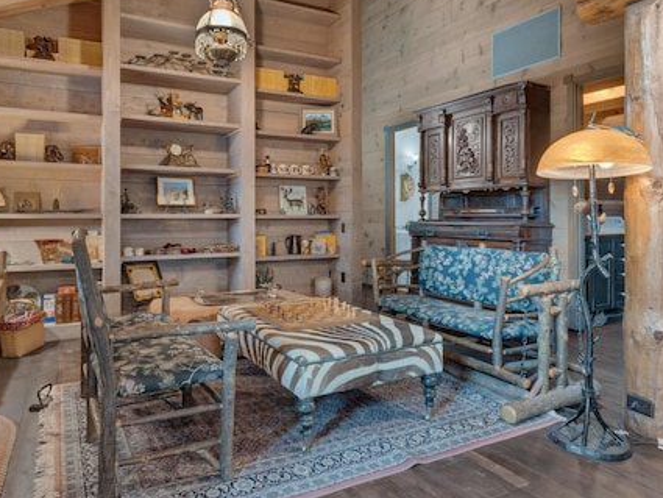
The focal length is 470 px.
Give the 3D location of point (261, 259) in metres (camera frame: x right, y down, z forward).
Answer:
(-0.69, 0.09, 4.47)

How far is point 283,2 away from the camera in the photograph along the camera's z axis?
4535 mm

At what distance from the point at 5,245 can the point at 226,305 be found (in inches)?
83.4

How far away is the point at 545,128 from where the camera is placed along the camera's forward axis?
15.1 ft

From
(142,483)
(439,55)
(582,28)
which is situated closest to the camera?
(142,483)

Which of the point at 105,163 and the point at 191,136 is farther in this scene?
the point at 191,136

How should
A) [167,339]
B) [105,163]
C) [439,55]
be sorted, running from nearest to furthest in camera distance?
1. [167,339]
2. [105,163]
3. [439,55]

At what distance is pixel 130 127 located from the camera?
396cm

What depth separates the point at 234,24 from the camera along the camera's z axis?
3065mm

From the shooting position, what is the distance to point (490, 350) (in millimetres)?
2938

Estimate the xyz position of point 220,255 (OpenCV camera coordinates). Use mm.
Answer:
(-1011, 46, 4151)

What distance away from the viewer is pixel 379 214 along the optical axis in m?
6.89

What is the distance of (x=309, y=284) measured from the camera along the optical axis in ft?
16.3

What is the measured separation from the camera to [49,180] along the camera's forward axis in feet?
12.3

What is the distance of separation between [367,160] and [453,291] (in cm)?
380

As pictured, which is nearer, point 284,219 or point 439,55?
point 284,219

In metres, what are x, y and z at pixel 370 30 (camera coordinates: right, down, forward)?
(0.57, -3.29, 6.83)

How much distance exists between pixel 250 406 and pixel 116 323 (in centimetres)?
84

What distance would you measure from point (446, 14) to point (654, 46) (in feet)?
12.3

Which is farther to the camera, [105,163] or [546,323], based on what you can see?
[105,163]

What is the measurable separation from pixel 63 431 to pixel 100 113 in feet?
9.18

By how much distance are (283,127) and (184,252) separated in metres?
1.67

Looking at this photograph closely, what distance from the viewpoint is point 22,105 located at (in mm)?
3610
